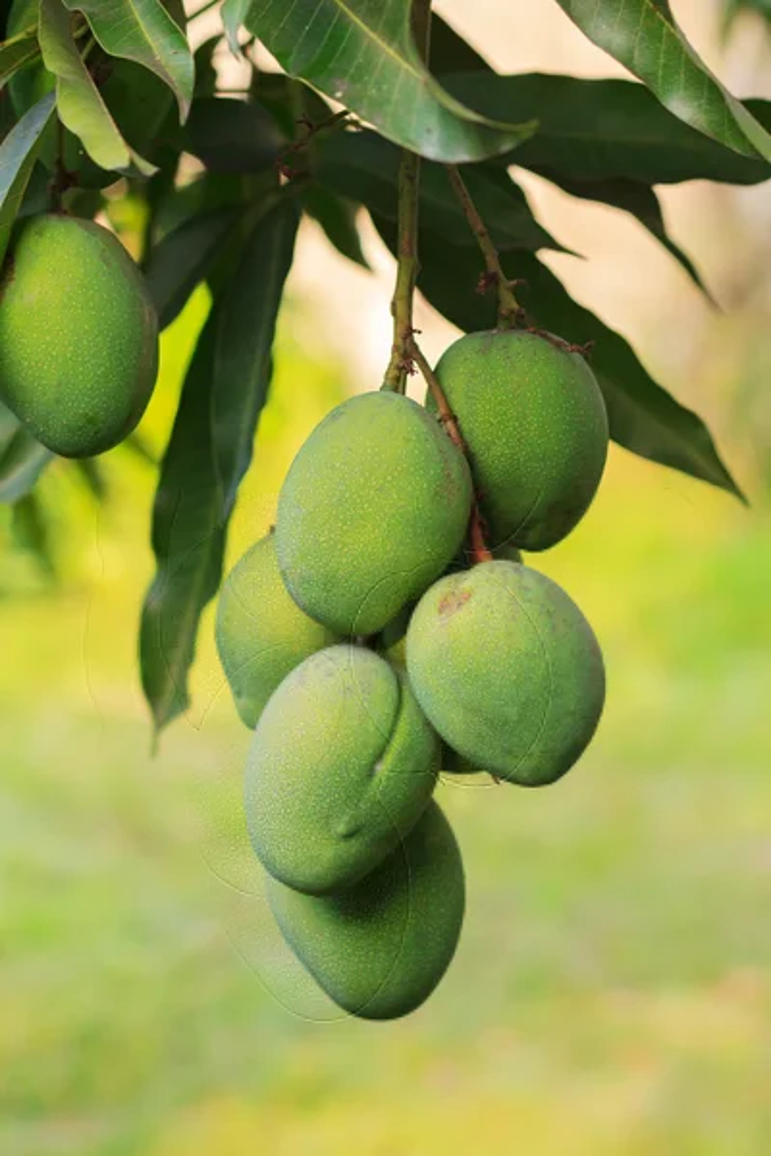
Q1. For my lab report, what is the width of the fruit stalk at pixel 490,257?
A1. 0.6 centimetres

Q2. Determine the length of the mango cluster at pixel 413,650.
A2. 27.3 centimetres

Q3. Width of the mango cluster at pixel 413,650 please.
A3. 15.6 centimetres

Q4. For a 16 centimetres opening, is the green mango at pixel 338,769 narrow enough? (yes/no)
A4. Yes

